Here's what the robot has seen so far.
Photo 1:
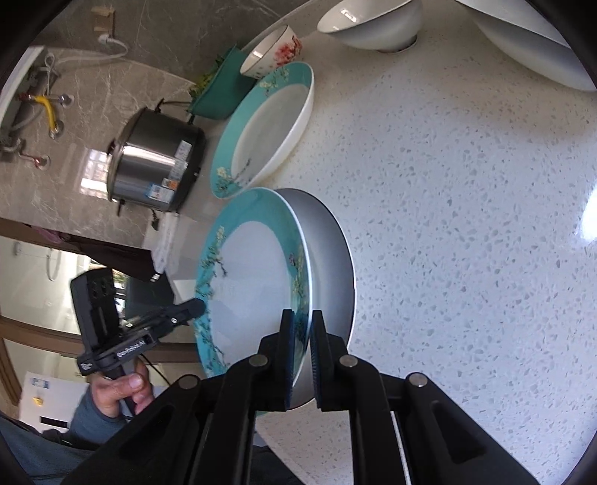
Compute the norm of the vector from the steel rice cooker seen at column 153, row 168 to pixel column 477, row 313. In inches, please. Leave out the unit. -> 23.1
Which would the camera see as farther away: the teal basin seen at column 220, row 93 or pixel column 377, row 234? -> teal basin seen at column 220, row 93
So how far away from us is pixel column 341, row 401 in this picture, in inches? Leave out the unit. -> 2.7
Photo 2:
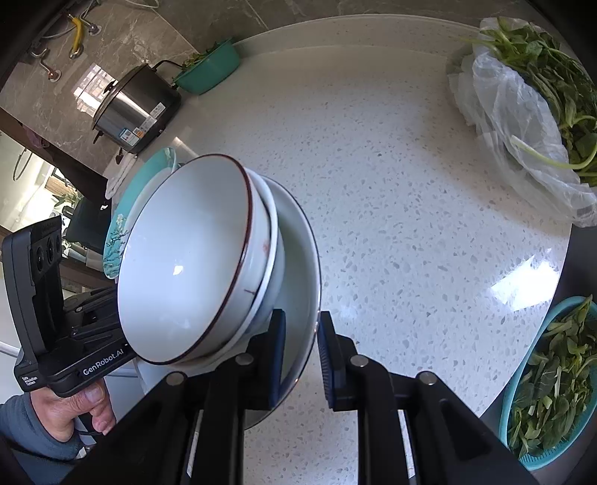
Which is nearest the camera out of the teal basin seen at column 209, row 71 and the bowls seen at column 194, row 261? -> bowls
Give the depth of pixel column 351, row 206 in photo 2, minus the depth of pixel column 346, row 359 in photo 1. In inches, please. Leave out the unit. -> 3.2
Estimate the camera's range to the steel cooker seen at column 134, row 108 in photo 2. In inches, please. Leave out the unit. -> 15.4
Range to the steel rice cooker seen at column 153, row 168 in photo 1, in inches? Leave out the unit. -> 16.3
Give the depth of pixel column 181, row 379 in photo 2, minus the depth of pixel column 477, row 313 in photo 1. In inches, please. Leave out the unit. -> -1.2
